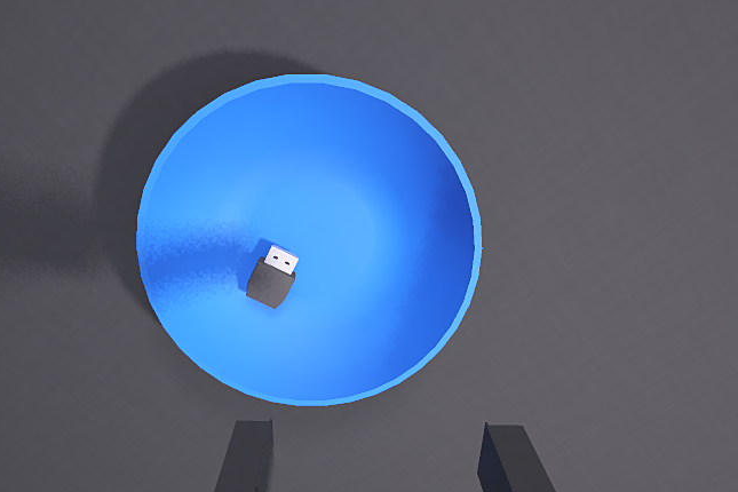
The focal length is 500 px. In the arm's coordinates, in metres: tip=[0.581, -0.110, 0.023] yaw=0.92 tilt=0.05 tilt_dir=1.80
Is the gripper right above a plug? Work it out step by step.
Plug: at (272, 277)
Spot straight below the gripper: (356, 294)
Offset right in the picture ≈ -0.041 m
Offset up in the picture ≈ 0.014 m
Picture right, in the arm's axes = (cos(yaw), sin(yaw)) = (cos(0.92), sin(0.92)) = (0.606, 0.796)
Picture up, in the arm's axes = (-sin(yaw), cos(yaw)) = (-0.796, 0.606)
Move = offset right × picture right + offset up × picture up = -0.041 × (0.606, 0.796) + 0.014 × (-0.796, 0.606) = (-0.036, -0.024) m
New position = tip + move = (0.581, -0.110) + (-0.036, -0.024) = (0.545, -0.134) m
Distance to move = √((-0.036)² + (-0.024)²) = 0.043 m
Lined up (within 0.02 m)? 0.043 ≥ 0.02, so no
